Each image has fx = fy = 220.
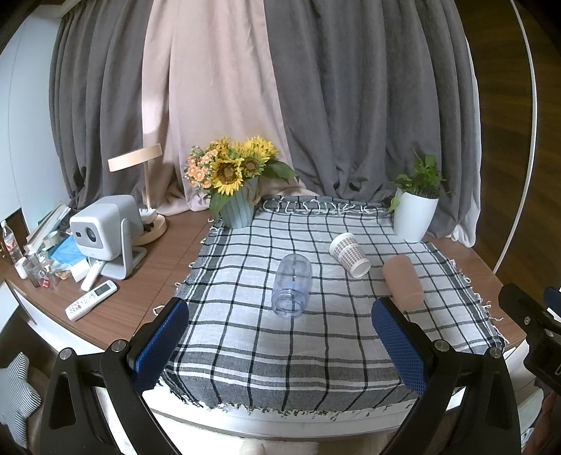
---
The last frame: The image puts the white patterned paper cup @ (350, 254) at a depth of 481 millimeters.
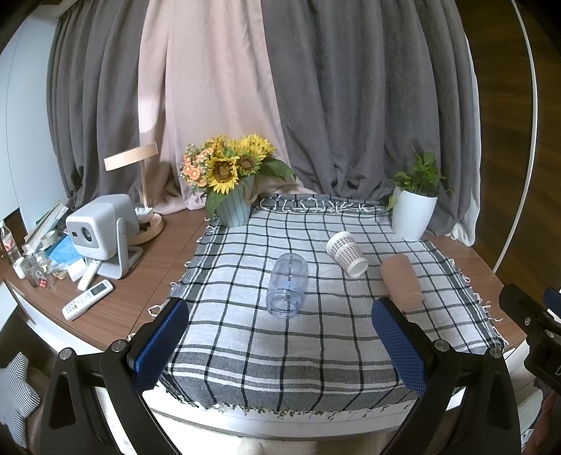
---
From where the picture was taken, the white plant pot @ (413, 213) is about 565 millimeters away.
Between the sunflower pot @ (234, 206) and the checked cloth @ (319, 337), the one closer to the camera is the checked cloth.
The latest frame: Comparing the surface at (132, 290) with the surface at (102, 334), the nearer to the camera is the surface at (102, 334).
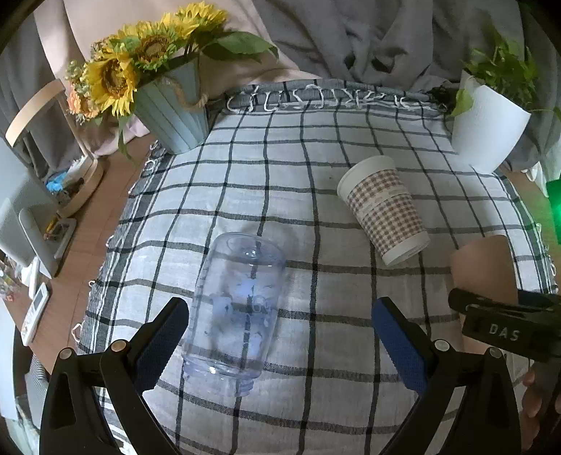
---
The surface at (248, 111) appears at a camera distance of 421 millimeters.
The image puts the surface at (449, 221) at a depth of 223 millimeters.
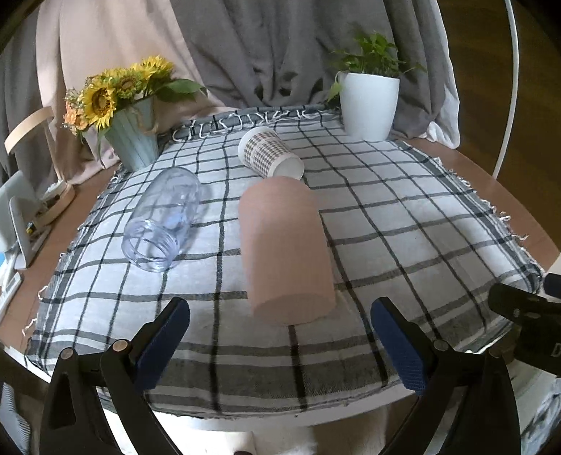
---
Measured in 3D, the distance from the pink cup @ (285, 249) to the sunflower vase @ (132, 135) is 473 millimeters.
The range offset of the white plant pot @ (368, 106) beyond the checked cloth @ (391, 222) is 152 millimeters.
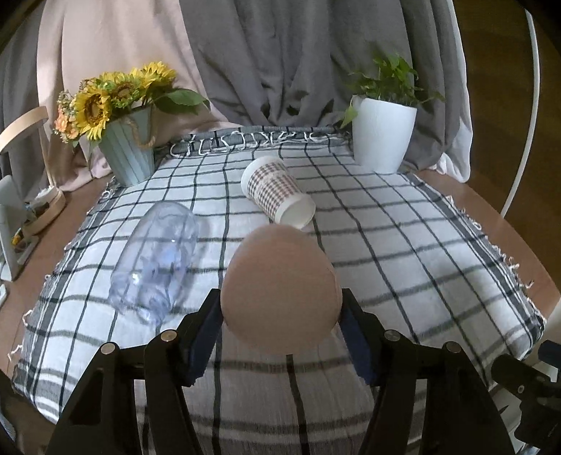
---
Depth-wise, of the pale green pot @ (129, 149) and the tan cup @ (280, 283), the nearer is the tan cup.
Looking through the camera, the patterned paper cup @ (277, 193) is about 259 millimeters away.
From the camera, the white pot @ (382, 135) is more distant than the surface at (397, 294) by 179 millimeters.
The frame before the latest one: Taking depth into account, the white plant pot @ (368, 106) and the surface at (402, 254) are 346 millimeters apart.
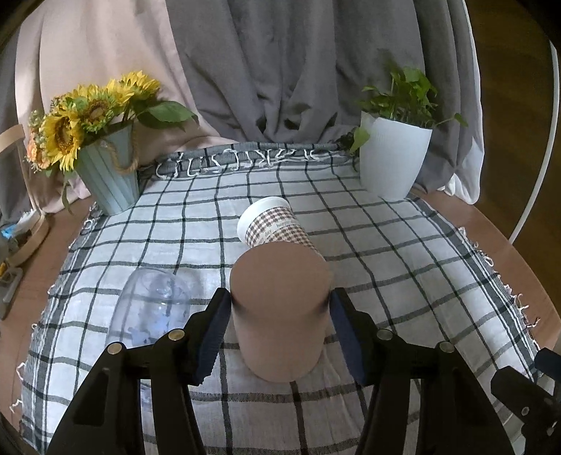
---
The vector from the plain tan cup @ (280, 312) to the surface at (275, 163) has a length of 426 millimeters.
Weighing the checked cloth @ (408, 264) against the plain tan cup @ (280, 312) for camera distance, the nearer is the plain tan cup.
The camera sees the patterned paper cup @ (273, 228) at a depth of 228 millimeters.
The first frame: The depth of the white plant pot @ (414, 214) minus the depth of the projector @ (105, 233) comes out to 186 millimeters.
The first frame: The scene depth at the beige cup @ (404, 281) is 390 millimeters.
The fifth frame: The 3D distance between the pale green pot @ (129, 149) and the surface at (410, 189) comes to 571 millimeters.
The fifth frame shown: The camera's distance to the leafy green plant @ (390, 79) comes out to 320 millimeters.
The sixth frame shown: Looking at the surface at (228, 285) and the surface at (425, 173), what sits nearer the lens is the surface at (228, 285).
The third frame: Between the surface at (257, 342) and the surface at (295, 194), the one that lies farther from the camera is the surface at (295, 194).
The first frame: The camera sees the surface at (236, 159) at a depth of 519 millimeters.
